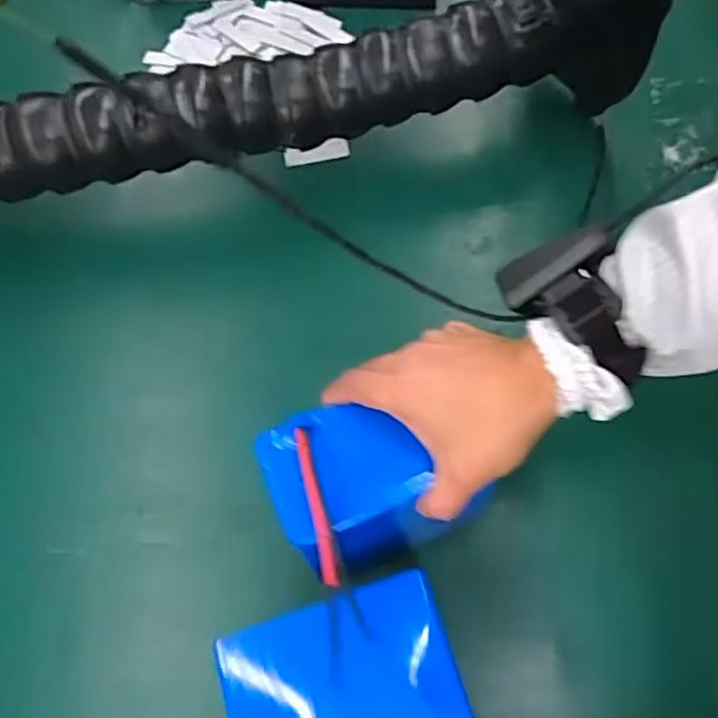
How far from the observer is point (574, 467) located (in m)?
0.56

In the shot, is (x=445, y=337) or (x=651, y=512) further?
(x=651, y=512)

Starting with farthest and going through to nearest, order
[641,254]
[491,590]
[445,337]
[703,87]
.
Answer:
[703,87]
[491,590]
[445,337]
[641,254]

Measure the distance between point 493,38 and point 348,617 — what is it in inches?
17.63

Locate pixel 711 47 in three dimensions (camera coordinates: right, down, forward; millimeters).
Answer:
(359, -316, 662)

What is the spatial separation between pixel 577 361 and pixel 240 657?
0.28 m

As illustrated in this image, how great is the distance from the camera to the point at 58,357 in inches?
25.45

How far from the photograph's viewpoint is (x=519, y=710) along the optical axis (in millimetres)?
487

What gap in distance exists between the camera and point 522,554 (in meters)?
0.54

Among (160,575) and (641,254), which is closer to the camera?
(641,254)

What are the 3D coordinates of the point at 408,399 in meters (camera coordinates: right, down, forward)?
(0.029, 0.023, 0.377)

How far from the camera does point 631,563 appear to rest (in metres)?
0.54

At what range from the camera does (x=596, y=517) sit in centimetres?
55.0

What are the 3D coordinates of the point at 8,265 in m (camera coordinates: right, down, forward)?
(-0.315, -0.083, 0.673)

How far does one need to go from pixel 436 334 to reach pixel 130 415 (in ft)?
1.10

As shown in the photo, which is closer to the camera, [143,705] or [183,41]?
[143,705]

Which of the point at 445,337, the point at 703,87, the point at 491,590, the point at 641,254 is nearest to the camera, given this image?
the point at 641,254

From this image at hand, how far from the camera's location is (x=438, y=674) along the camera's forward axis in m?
0.41

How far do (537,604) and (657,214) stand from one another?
0.33 meters

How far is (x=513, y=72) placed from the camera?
558 mm

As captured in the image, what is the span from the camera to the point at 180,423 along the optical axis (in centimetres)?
61.5

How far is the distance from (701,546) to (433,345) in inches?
12.95

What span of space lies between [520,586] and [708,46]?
56.7 cm
